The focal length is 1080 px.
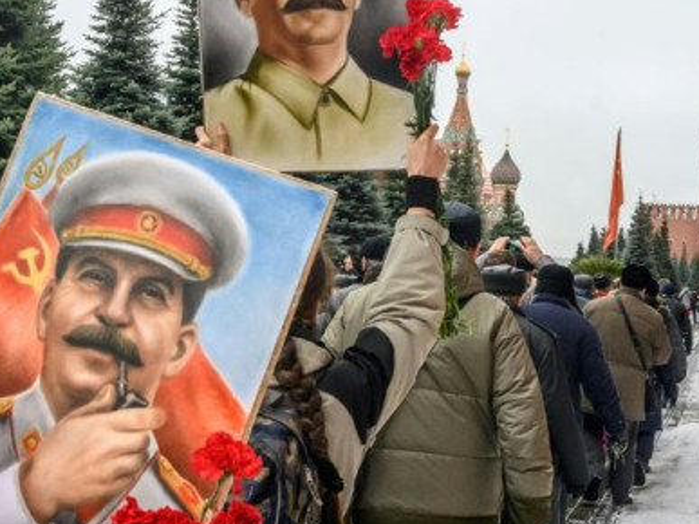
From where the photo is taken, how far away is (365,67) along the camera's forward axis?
11.8ft

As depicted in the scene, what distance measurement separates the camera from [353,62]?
3.60 m

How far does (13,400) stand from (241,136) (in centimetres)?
159

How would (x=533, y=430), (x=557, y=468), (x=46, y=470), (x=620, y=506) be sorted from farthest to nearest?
(x=620, y=506)
(x=557, y=468)
(x=533, y=430)
(x=46, y=470)

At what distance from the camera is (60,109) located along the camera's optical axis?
97.7 inches

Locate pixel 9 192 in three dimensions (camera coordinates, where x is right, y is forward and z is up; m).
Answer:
(-0.78, 2.42, 0.16)

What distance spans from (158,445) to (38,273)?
471 millimetres

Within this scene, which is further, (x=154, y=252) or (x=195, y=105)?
(x=195, y=105)

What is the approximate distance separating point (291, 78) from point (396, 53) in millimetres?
495

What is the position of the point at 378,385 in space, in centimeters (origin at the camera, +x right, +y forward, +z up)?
(7, 274, -31)

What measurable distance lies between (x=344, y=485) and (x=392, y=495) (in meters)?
1.49

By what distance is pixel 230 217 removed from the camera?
235 centimetres

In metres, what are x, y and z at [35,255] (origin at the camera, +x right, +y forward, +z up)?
(-0.69, 2.34, 0.01)

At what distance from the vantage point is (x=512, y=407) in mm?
4175

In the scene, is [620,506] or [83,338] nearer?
[83,338]

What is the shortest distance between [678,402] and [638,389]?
31.0 feet

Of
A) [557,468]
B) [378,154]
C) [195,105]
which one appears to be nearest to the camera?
[378,154]

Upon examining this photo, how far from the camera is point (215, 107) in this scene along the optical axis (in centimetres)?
369

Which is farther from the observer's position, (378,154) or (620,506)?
(620,506)

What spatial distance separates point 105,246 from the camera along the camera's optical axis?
2308mm

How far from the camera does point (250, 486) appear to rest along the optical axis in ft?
7.57

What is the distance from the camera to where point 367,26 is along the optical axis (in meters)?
3.62

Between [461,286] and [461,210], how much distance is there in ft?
1.27
